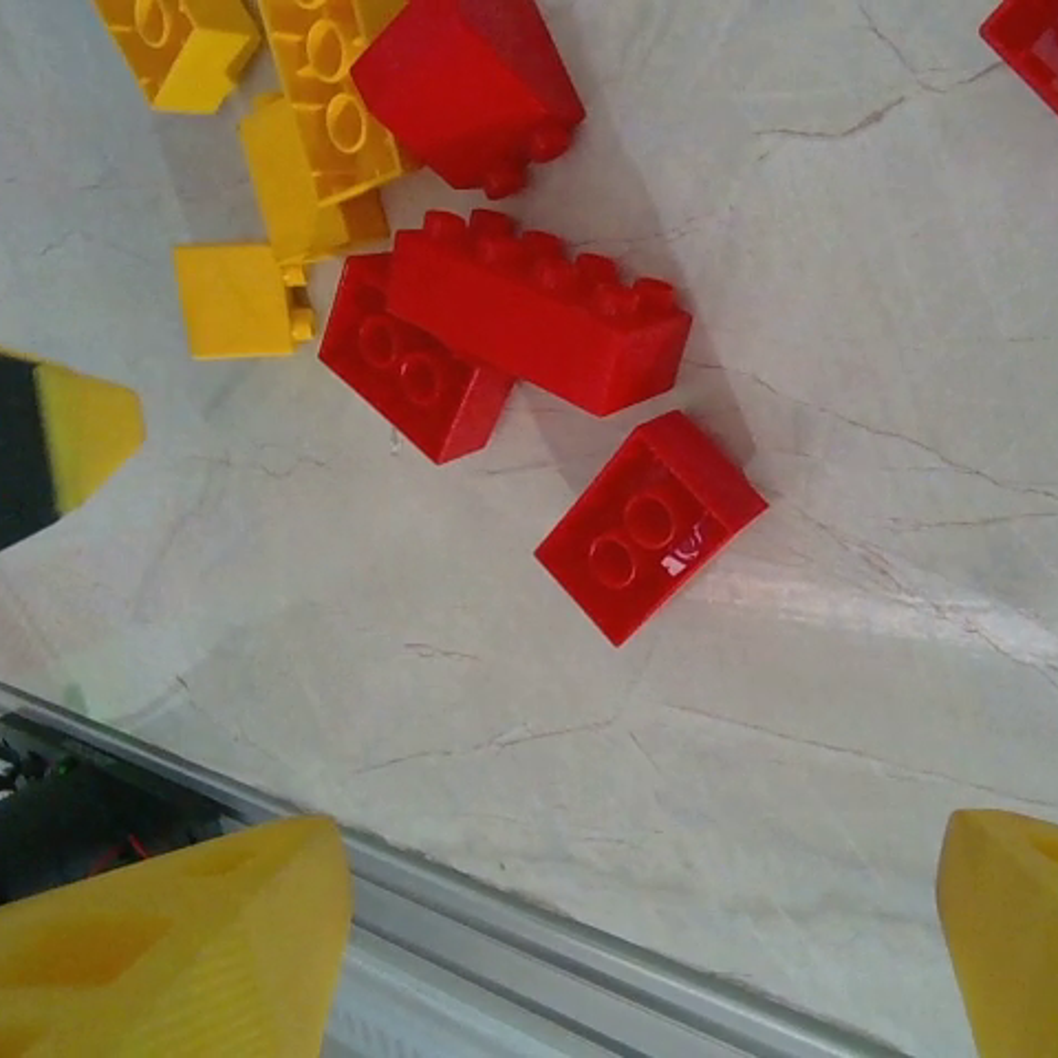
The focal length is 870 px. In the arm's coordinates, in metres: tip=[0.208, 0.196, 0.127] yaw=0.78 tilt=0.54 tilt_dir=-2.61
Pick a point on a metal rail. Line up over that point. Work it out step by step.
Metal rail: at (483, 926)
Going straight down, the gripper lands at: (909, 539)
Offset right in the picture ≈ -0.142 m
Offset up in the picture ≈ -0.180 m
Picture right, in the arm's axes = (cos(yaw), sin(yaw)) = (cos(0.78), sin(0.78)) = (0.711, 0.703)
Picture up, in the arm's axes = (-sin(yaw), cos(yaw)) = (-0.703, 0.711)
Move = offset right * picture right + offset up * picture up = -0.142 * (0.711, 0.703) + (-0.180) * (-0.703, 0.711) = (0.026, -0.228) m
Goal = tip + move = (0.208, 0.196) + (0.026, -0.228) = (0.234, -0.032) m
Distance to move = sqrt(0.026^2 + (-0.228)^2) = 0.229 m
Lined up before moving (within 0.02 m)? 0.229 >= 0.02, so no
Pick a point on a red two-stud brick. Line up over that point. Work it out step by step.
Red two-stud brick: at (653, 525)
Going straight down, the gripper lands at: (909, 539)
Offset right in the picture ≈ -0.052 m
Offset up in the picture ≈ 0.001 m
Picture right, in the arm's axes = (cos(yaw), sin(yaw)) = (cos(0.78), sin(0.78)) = (0.711, 0.703)
Picture up, in the arm's axes = (-sin(yaw), cos(yaw)) = (-0.703, 0.711)
Move = offset right * picture right + offset up * picture up = -0.052 * (0.711, 0.703) + 0.001 * (-0.703, 0.711) = (-0.038, -0.036) m
Goal = tip + move = (0.208, 0.196) + (-0.038, -0.036) = (0.170, 0.160) m
Distance to move = sqrt((-0.038)^2 + (-0.036)^2) = 0.052 m
Lined up before moving (within 0.02 m)? 0.052 >= 0.02, so no
